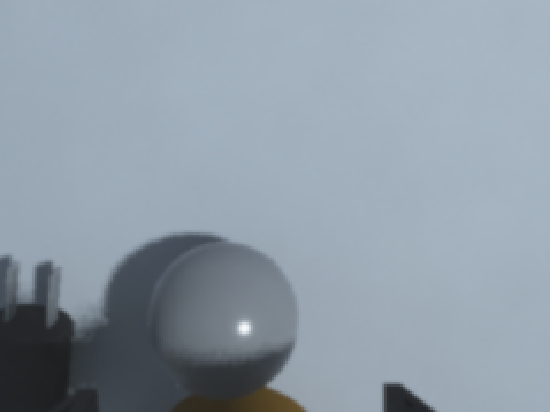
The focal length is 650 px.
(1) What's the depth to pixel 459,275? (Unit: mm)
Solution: ~209 millimeters
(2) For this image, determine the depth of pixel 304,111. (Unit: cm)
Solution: ~19 centimeters
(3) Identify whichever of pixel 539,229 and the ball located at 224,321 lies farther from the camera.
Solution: Pixel 539,229
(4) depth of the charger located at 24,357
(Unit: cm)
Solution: ~19 centimeters
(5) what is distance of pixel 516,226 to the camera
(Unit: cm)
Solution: ~20 centimeters
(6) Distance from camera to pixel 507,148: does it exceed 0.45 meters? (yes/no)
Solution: No
